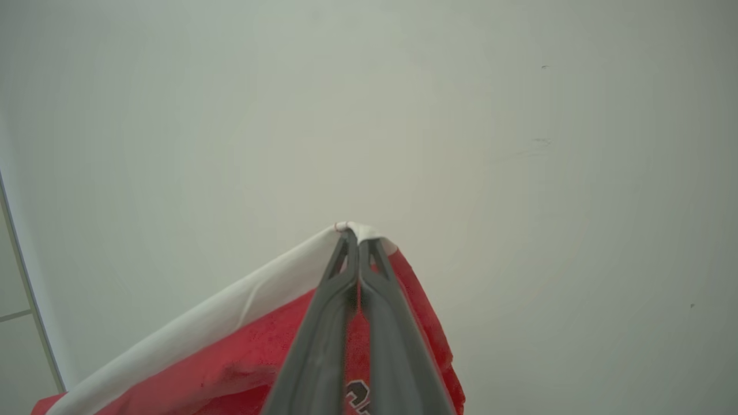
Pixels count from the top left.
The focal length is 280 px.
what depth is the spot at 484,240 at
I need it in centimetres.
Approximately 38.5 centimetres.
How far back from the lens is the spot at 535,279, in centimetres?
Approximately 37.0 centimetres.
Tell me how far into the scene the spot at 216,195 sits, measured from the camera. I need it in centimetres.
Approximately 45.9 centimetres.
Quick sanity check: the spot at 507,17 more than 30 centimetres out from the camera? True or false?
True.
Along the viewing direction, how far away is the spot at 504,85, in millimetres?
Approximately 390 millimetres.
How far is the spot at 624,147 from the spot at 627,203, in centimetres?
Approximately 7.1 centimetres.
